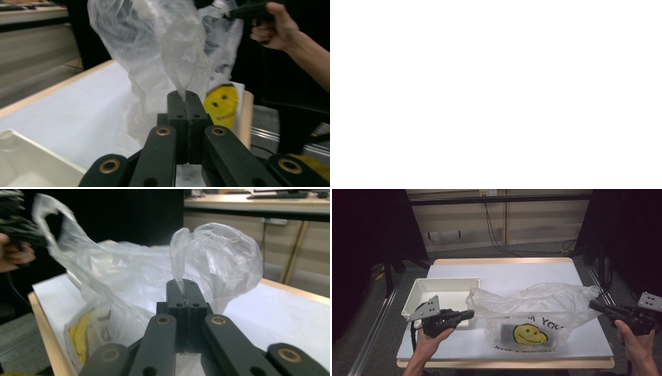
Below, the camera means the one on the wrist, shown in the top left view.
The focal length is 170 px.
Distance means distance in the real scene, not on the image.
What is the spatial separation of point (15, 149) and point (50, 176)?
0.07 metres

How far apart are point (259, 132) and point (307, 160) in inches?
42.25

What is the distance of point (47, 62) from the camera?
151.3 cm

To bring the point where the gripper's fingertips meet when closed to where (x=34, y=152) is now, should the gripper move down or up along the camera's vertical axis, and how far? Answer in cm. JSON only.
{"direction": "down", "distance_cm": 7.5}

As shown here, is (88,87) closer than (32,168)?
No

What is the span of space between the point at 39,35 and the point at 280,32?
1691 mm

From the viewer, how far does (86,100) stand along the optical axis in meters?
0.46

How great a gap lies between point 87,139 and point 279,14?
0.47 metres

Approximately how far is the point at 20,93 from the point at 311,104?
1857mm

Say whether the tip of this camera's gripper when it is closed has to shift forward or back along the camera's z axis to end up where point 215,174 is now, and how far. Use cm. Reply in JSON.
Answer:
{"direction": "back", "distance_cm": 4.0}

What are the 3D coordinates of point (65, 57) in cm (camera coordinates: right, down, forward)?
(-98.0, -35.9, 165.6)

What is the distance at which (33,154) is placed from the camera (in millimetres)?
240

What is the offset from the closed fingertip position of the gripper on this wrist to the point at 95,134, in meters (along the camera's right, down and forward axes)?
(-0.158, 0.079, 0.244)

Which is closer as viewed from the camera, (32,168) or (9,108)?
(32,168)

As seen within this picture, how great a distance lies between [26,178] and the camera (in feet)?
0.87

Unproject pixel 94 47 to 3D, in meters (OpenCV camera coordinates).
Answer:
(-0.578, -0.381, 1.379)

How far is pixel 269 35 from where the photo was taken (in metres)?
0.39

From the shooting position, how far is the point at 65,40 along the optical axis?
5.264 ft

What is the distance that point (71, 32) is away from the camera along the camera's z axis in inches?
64.48

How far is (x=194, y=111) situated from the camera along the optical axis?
8.6cm

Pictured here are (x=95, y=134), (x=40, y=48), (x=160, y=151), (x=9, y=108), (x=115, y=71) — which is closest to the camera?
(x=160, y=151)

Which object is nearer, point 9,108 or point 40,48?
point 9,108

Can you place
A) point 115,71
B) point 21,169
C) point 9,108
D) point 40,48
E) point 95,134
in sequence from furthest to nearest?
point 40,48 > point 115,71 > point 9,108 > point 95,134 > point 21,169

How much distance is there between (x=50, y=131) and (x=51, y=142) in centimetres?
3.3

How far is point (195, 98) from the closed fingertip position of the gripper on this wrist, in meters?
0.01

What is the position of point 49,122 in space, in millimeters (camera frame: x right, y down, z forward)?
(-262, 64, 380)

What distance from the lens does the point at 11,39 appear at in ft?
4.06
